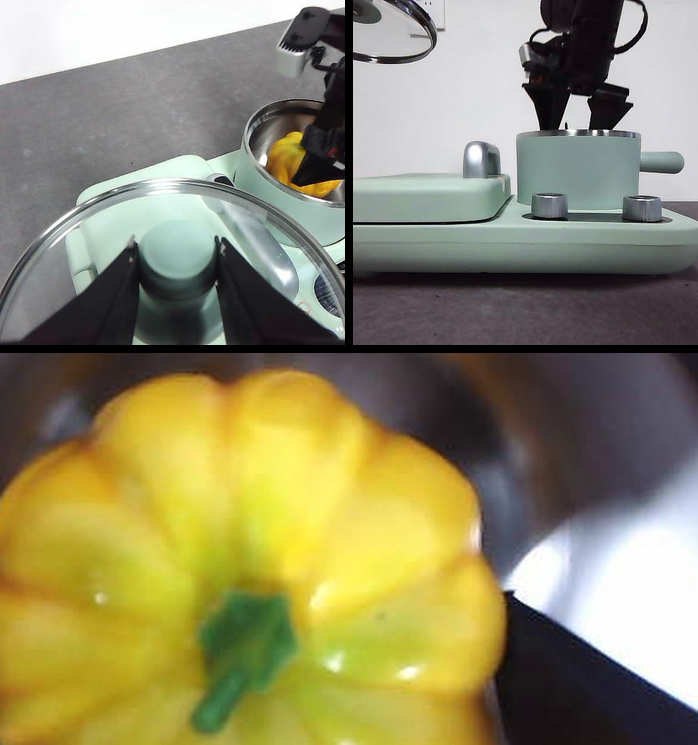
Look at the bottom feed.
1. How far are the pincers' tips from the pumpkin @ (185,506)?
3.2 centimetres
